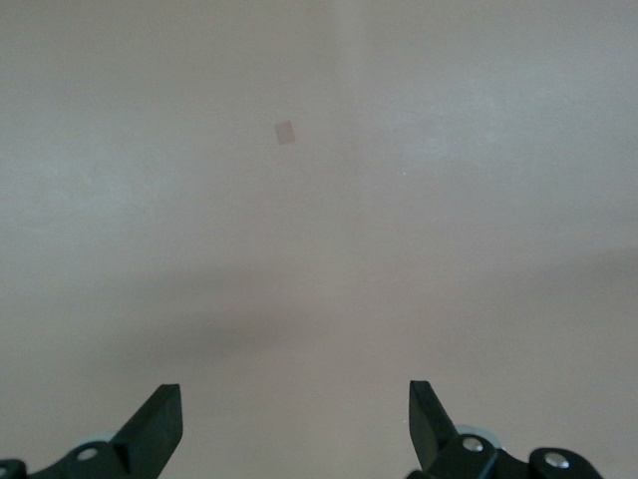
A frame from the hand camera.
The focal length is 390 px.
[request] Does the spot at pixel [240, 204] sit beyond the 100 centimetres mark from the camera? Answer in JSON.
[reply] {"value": false}
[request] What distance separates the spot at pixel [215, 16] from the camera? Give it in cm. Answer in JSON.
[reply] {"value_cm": 51.8}
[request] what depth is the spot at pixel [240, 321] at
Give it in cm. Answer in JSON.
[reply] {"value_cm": 57.9}
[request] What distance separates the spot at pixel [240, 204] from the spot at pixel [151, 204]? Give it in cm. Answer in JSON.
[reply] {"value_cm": 13.1}
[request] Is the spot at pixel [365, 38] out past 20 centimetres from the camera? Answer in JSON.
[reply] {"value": true}
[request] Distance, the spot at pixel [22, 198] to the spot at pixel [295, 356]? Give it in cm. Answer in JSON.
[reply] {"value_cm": 46.2}
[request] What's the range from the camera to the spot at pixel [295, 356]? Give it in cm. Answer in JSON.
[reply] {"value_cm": 58.6}
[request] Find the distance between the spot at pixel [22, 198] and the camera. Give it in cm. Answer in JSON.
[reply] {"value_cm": 55.7}
